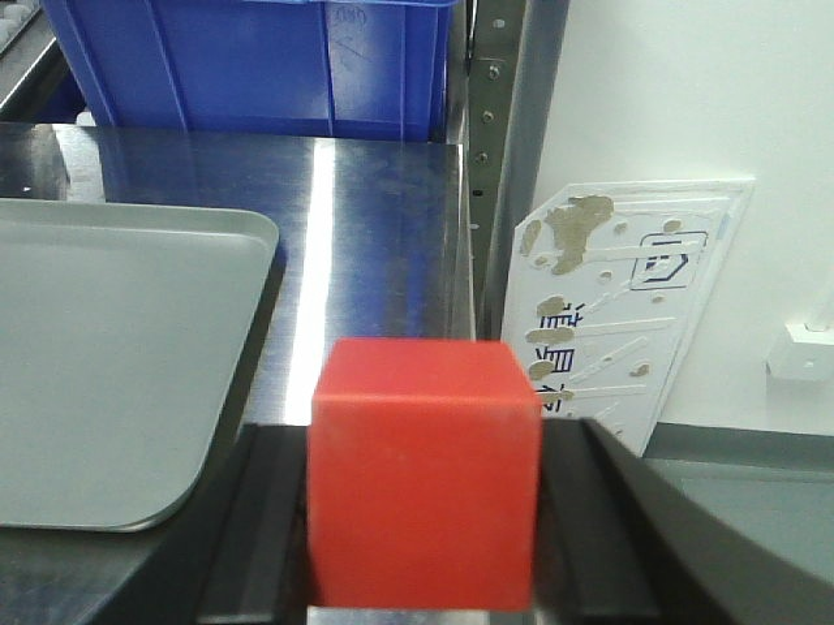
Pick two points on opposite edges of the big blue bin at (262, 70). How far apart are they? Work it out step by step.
Actual span ≈ 31.2 cm
Endpoints: (73, 70), (445, 70)
Span in pixels = 445 - 73 = 372 px
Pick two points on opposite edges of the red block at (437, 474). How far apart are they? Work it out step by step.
Actual span ≈ 3.2 cm
Endpoints: (309, 471), (537, 477)
Span in pixels = sqrt((537 - 309)^2 + (477 - 471)^2) = 228 px
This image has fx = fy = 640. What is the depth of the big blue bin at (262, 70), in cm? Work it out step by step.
Distance from the camera = focal length * actual span / span in pixels = 640 * 31.2 / 372 = 53.7 cm
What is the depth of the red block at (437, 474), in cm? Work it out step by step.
Distance from the camera = focal length * actual span / span in pixels = 640 * 3.2 / 228 = 9.0 cm
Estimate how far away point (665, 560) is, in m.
0.072
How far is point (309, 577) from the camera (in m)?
0.095
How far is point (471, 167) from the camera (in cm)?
73.7
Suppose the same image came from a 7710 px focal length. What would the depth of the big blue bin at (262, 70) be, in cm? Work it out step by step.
Distance from the camera = focal length * actual span / span in pixels = 7710 * 31.2 / 372 = 646.6 cm
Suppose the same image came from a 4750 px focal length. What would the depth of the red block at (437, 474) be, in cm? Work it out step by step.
Distance from the camera = focal length * actual span / span in pixels = 4750 * 3.2 / 228 = 66.7 cm
